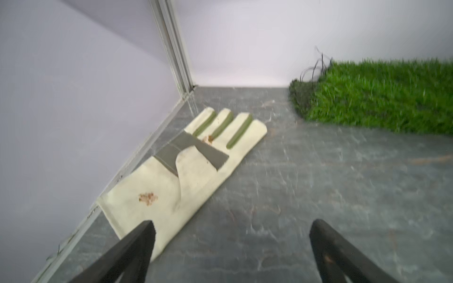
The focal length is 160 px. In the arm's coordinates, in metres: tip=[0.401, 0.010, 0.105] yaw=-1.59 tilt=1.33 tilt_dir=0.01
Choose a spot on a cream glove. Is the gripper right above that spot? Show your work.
Cream glove: pixel (186, 171)
Going straight down, the gripper lands at: (238, 271)
Gap right in the picture: about -0.071 m
Gap up in the picture: about 0.112 m
Picture right, in the arm's axes = (cos(yaw), sin(yaw)) = (cos(-1.59), sin(-1.59)) = (-0.019, -1.000)
Picture up, in the arm's axes = (-sin(yaw), cos(yaw)) = (1.000, -0.019)
Move = gap right * picture right + gap up * picture up = -0.071 * (-0.019, -1.000) + 0.112 * (1.000, -0.019) = (0.113, 0.069) m
New position = tip + move = (0.401, 0.010) + (0.113, 0.069) = (0.514, 0.079) m
Length of the move = sqrt(0.113^2 + 0.069^2) = 0.132 m
Lined up (within 0.02 m)? 0.132 >= 0.02, so no
